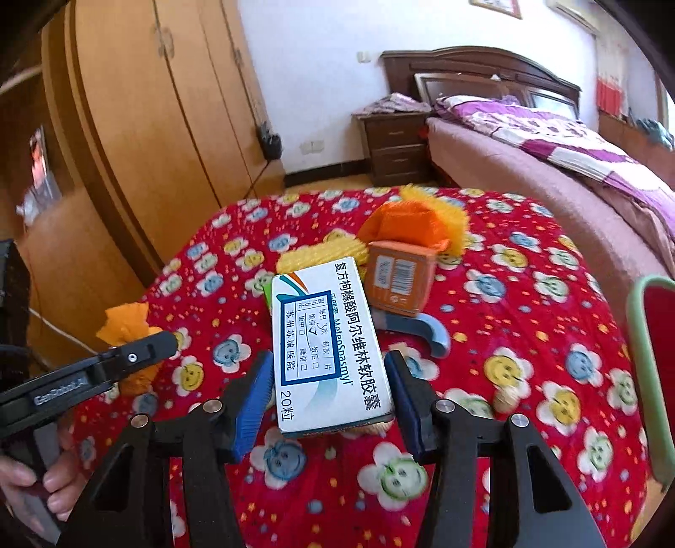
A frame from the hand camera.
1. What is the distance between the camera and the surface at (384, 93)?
1.47 meters
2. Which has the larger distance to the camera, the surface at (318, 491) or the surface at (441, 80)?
the surface at (441, 80)
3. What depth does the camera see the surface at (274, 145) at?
1.38 meters
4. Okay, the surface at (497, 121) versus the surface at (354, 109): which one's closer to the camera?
the surface at (497, 121)
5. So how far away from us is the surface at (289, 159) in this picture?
1.82 meters
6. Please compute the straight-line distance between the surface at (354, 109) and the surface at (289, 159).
0.63 meters
